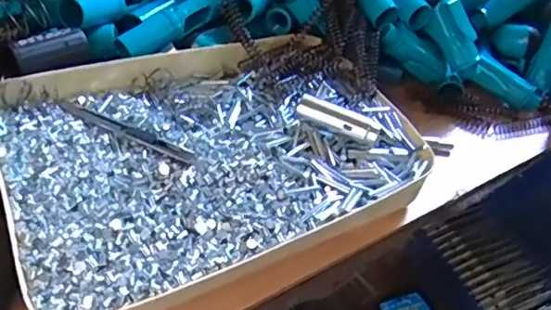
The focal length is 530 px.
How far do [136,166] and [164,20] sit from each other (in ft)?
0.553

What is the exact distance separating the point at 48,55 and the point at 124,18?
0.357ft

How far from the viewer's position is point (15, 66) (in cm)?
42.4

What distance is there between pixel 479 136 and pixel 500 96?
0.055 metres

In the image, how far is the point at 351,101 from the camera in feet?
1.656

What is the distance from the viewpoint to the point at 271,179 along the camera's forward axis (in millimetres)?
410

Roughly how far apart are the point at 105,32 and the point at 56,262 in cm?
24.3

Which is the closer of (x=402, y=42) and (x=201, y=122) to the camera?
(x=201, y=122)

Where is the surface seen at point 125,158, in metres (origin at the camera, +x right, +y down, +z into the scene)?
(-0.114, 0.002, 0.405)

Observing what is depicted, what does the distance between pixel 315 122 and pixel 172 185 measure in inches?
5.16

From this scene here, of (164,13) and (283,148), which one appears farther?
(164,13)

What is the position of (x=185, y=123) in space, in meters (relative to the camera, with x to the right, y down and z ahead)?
(-0.076, -0.027, 0.456)

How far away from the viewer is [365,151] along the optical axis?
44.1 cm

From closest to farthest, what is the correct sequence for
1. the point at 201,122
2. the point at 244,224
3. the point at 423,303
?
1. the point at 244,224
2. the point at 201,122
3. the point at 423,303

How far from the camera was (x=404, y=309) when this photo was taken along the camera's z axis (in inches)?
29.48

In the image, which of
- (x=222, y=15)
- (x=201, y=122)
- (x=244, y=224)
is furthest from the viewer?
(x=222, y=15)

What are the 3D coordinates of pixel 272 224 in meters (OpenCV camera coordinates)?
(-0.002, 0.049, 0.378)

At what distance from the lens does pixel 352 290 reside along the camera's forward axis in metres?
0.783

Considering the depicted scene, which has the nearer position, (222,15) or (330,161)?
(330,161)

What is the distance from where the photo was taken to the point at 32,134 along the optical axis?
1.377ft

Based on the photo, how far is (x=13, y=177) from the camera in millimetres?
382

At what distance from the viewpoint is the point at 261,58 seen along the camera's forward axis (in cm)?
51.3

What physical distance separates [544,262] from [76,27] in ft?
2.608
